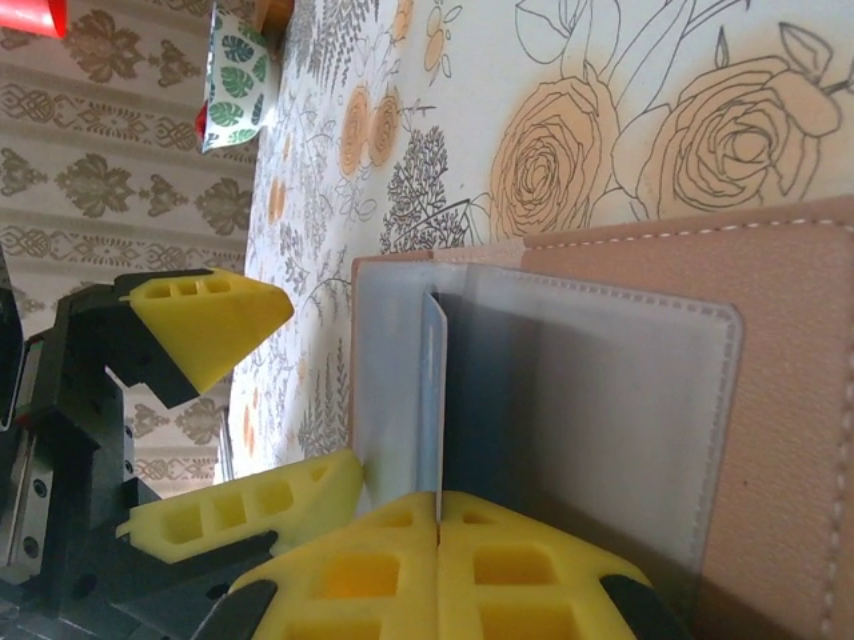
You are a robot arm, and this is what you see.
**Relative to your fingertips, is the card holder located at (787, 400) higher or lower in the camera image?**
higher

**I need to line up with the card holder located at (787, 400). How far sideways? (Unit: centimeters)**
right: 3.9

